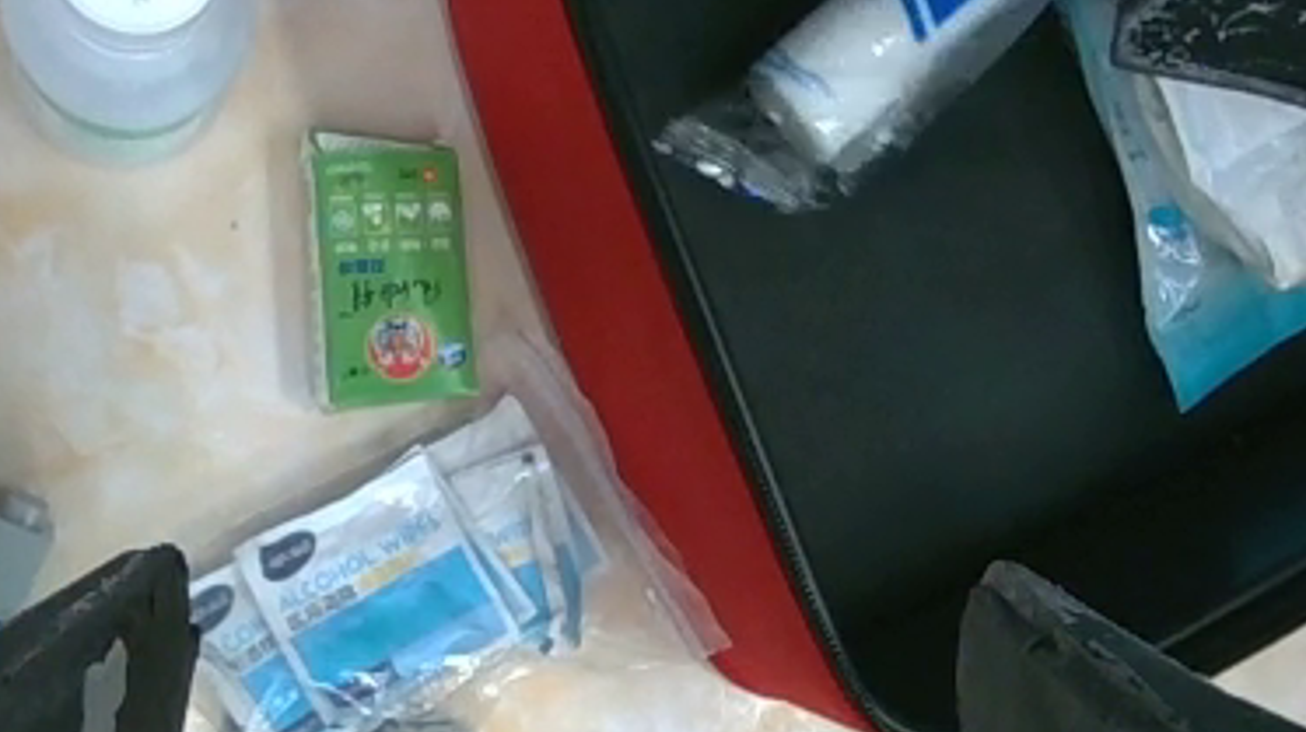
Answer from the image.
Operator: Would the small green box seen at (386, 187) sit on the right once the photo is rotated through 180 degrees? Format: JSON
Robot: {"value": "yes"}
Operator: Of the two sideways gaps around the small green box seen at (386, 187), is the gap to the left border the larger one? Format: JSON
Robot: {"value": "no"}
